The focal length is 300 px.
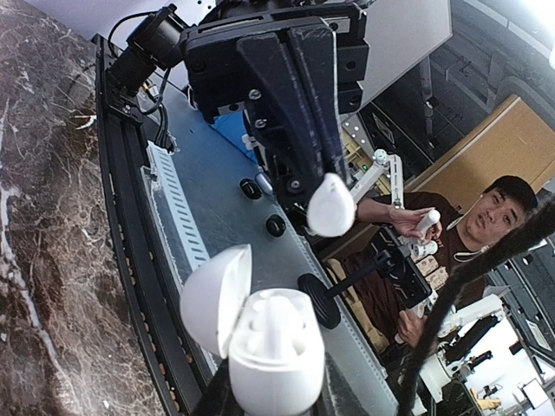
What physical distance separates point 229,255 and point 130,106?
38.9 cm

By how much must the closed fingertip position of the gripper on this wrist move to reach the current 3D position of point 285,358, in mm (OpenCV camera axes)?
(1, -21, -33)

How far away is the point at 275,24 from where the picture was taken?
12.1 cm

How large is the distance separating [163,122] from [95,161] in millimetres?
212

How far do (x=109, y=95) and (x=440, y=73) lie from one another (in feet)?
13.540

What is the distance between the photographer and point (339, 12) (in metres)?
0.132

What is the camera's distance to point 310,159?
0.358 ft

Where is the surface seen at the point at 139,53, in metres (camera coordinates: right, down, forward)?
(-0.195, -0.233, 0.372)

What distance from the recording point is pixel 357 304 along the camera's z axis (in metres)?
0.822

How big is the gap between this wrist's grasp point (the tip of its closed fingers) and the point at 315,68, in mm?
116

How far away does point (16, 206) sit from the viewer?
0.160m

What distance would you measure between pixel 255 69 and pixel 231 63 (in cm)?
2.4

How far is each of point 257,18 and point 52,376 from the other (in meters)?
0.223

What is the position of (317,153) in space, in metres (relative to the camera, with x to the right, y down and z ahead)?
(0.018, -0.021, 0.110)

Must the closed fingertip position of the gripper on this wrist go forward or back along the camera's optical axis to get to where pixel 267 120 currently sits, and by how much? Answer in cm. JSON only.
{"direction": "forward", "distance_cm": 5.6}

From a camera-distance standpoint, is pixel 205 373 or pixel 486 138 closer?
pixel 205 373

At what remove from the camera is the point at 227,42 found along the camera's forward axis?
120 mm

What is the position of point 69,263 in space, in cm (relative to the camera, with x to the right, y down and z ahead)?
(-14.3, 3.9, 17.7)

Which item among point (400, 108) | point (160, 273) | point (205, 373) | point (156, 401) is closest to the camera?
point (156, 401)

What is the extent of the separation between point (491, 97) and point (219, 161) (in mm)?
3548

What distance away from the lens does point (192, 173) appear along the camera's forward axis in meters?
0.446

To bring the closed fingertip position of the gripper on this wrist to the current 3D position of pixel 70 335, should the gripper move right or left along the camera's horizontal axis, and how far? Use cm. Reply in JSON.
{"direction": "left", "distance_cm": 12.6}

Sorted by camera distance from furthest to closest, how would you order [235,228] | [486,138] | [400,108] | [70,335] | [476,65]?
[400,108], [476,65], [486,138], [235,228], [70,335]

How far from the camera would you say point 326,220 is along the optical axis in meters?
0.103

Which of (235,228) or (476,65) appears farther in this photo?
(476,65)

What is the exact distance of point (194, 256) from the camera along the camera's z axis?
12.33 inches
